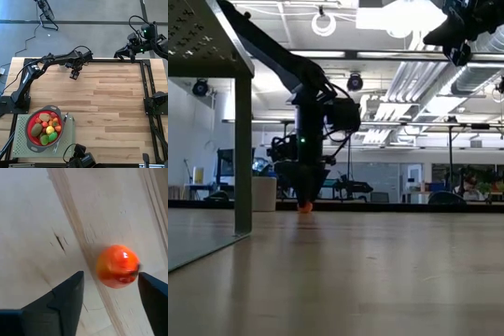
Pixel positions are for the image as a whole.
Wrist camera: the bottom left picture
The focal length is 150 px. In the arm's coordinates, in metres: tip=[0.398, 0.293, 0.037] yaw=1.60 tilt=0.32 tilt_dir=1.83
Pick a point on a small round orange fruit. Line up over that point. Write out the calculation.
Small round orange fruit: at (116, 265)
Going straight down, the gripper lands at: (110, 279)
Error right in the image ≈ 0.003 m
Error up in the image ≈ 0.011 m
Image right, in the arm's axes = (cos(yaw), sin(yaw)) = (cos(1.60), sin(1.60)) = (-0.029, 1.000)
Image up, in the arm's axes = (-sin(yaw), cos(yaw)) = (-1.000, -0.029)
Move = error right * image right + error up * image up = 0.003 * (-0.029, 1.000) + 0.011 * (-1.000, -0.029) = (-0.011, 0.003) m
Goal = tip + move = (0.398, 0.293) + (-0.011, 0.003) = (0.387, 0.296) m
Length of the move = sqrt((-0.011)^2 + 0.003^2) = 0.011 m
Lined up before the move (within 0.02 m)? 0.011 < 0.02, so yes
